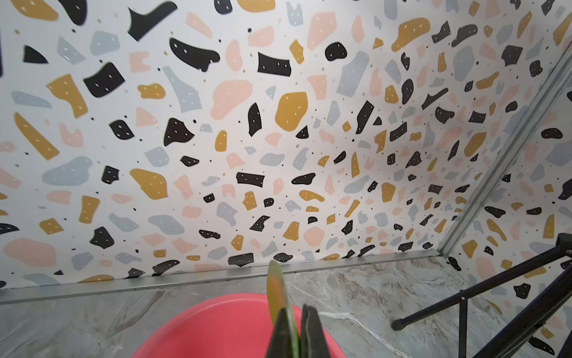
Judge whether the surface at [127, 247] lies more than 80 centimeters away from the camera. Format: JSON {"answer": false}
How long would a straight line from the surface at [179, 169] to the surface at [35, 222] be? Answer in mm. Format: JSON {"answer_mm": 204}
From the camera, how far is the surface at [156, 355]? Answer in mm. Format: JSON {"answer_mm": 206}
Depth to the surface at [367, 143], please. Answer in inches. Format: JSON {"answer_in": 18}
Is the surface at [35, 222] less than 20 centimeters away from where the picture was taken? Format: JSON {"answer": false}
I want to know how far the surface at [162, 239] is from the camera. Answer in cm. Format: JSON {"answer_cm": 43}
